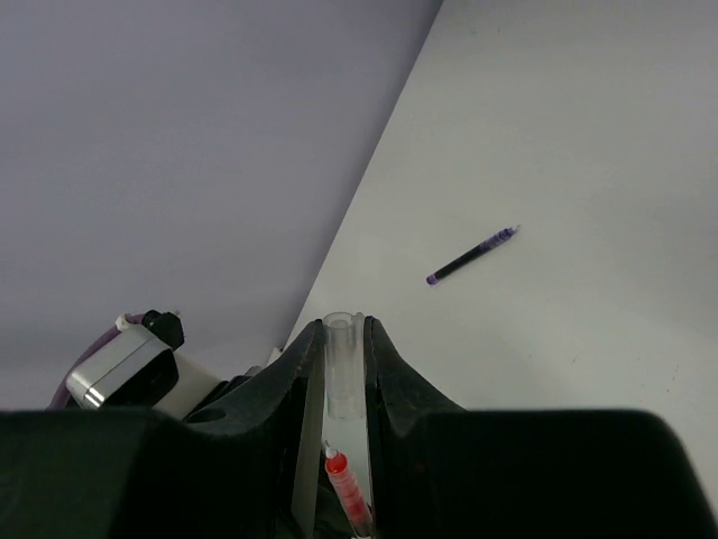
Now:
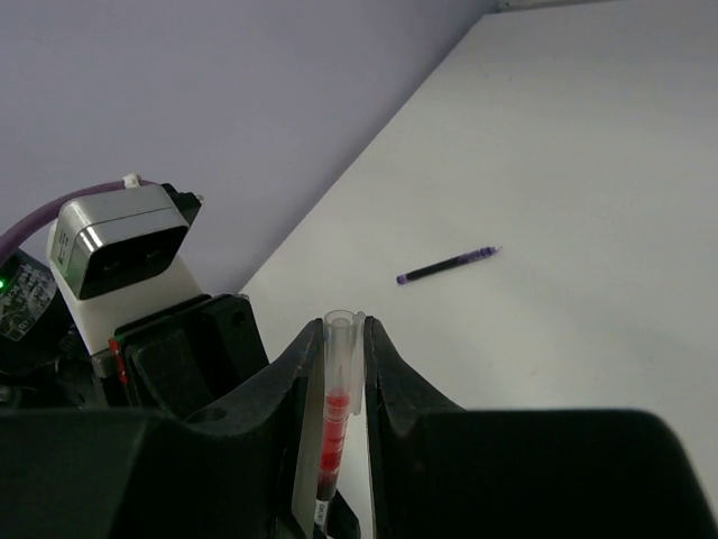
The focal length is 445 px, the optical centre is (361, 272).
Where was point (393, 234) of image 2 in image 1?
[416, 233]
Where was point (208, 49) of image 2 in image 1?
[199, 110]
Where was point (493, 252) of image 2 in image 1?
[511, 233]
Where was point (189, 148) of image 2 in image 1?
[211, 204]
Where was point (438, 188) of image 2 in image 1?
[448, 173]
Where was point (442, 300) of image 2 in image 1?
[472, 294]
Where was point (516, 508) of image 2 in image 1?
on the gripper
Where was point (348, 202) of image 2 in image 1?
[371, 208]
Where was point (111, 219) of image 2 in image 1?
moved
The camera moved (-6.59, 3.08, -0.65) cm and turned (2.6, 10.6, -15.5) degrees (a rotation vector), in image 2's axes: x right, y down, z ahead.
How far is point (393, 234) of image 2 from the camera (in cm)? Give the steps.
In image 1: (416, 233)
Lens distortion: small
Corrected for the turn = (416, 233) rotated by (-2.6, -10.6, 15.5) degrees = (340, 258)
Parallax in x = 340 - 393 = -53 px
Pixels from centre = 340 - 361 = -21 px
Depth = (focal length * move right - pixels from centre * move ahead) / parallax = (445 * (-6.59) - (-21) * (-0.65)) / (-53) = (-2932.55 - 13.65) / (-53) = -2946.2 / (-53) = 55.6 cm
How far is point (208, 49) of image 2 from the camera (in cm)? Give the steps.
In image 1: (199, 110)
Lens distortion: small
Corrected for the turn = (199, 110) rotated by (-2.6, -10.6, 15.5) degrees = (155, 70)
Parallax in x = 155 - 208 = -53 px
Pixels from centre = 155 - 361 = -206 px
Depth = (focal length * move right - pixels from centre * move ahead) / parallax = (445 * (-6.59) - (-206) * (-0.65)) / (-53) = (-2932.55 - 133.9) / (-53) = -3066.45 / (-53) = 57.9 cm
